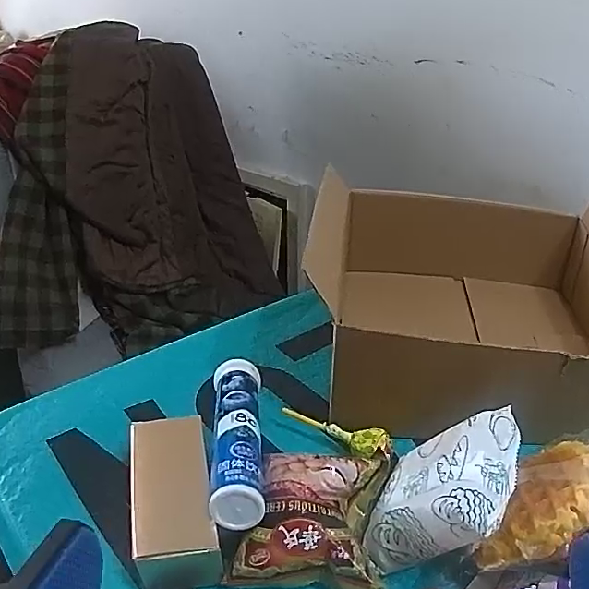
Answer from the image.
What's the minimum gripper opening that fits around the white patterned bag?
It's about 8.8 cm across.
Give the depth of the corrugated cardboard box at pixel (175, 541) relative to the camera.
Somewhere near 26.2 cm.
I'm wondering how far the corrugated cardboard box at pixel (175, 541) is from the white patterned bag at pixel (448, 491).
Around 13.5 cm.
